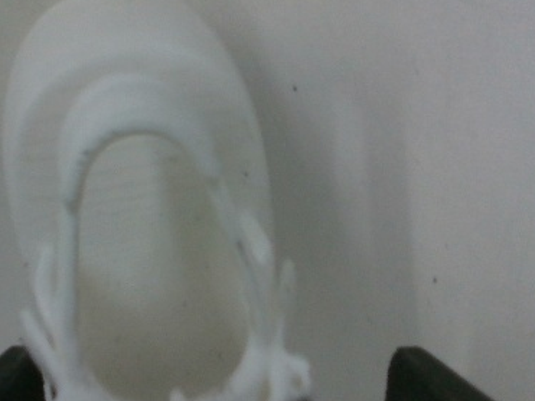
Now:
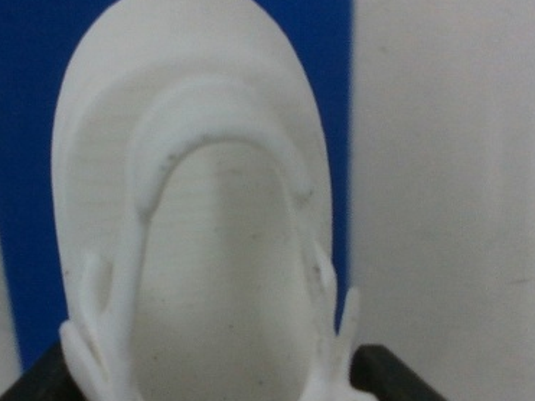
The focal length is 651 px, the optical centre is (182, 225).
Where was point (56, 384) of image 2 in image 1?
on the gripper
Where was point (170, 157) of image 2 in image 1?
moved
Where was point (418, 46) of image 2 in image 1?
out of view
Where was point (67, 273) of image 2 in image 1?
moved
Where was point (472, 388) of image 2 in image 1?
out of view
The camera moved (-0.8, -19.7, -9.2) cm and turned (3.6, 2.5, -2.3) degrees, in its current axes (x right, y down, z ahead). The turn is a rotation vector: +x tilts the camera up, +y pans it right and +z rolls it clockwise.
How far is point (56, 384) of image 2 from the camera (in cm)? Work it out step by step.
In image 1: it moves with the camera, so can't triangulate
Estimated depth ≈ 10.1 cm
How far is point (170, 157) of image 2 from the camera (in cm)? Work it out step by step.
In image 1: it moved, so can't triangulate
Estimated depth ≈ 12.4 cm
